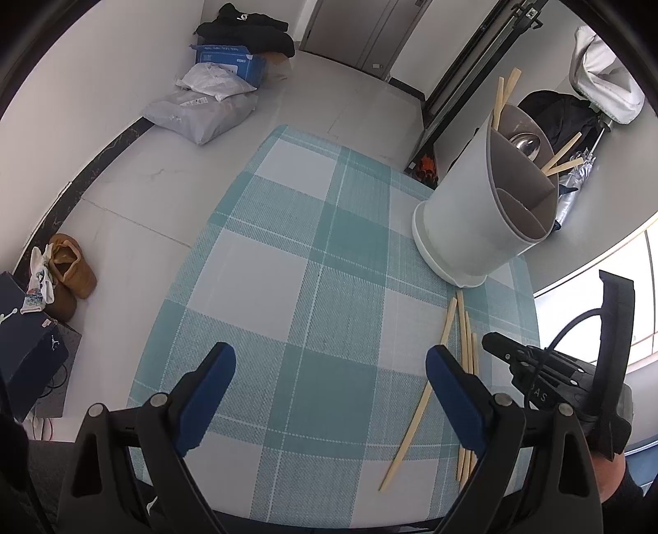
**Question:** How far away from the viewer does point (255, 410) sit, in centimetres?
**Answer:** Maybe 14.3 cm.

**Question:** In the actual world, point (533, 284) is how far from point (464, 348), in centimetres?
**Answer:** My estimate is 34.7 cm.

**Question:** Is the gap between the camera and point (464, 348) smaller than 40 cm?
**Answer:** yes

